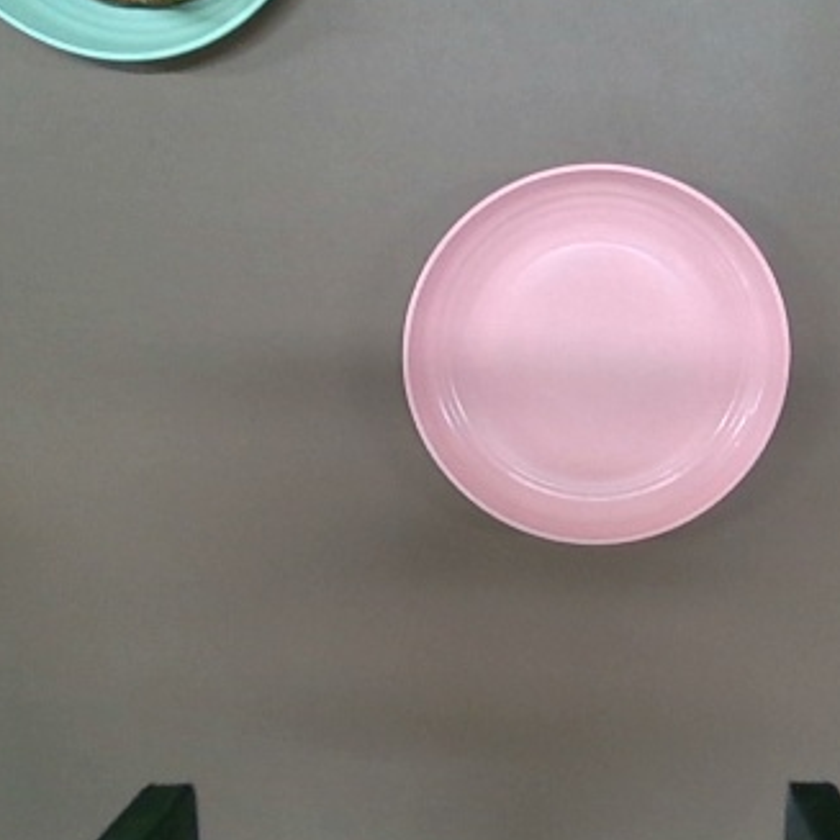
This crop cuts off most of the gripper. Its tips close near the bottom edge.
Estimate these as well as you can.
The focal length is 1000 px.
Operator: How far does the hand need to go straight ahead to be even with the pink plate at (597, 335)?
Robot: Depth-wise, along the approach, the pink plate lies in front of the fingers by 37.2 cm.
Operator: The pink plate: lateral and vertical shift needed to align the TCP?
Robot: Centering the claw on the pink plate means moving it 3.1 cm to the right and 8.0 cm up.
